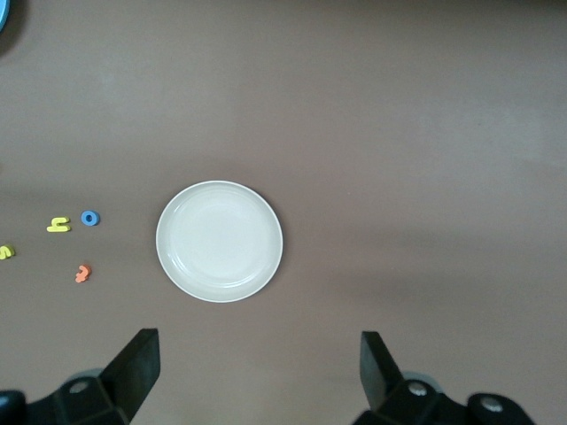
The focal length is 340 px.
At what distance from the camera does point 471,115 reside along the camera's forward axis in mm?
523

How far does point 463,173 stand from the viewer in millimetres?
539

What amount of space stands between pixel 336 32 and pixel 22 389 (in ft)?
2.66

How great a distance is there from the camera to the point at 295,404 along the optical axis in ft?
2.02

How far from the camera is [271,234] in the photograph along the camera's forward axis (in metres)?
0.54

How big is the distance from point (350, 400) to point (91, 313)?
0.48 meters

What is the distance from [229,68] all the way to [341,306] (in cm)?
42.2

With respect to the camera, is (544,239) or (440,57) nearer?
(440,57)

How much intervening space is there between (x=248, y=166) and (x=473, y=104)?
14.10 inches

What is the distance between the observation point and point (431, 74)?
512 millimetres

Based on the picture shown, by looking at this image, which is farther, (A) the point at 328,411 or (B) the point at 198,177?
(A) the point at 328,411

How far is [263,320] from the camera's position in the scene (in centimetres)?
58.6

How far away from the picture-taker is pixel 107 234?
0.56m

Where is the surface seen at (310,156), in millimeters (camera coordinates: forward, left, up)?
(536, -39, 90)

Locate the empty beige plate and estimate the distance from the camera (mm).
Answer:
[219, 241], 556 mm

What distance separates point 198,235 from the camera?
55.4cm

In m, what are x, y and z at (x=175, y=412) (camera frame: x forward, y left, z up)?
(0.622, 0.201, -0.363)

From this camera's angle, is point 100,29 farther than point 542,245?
No
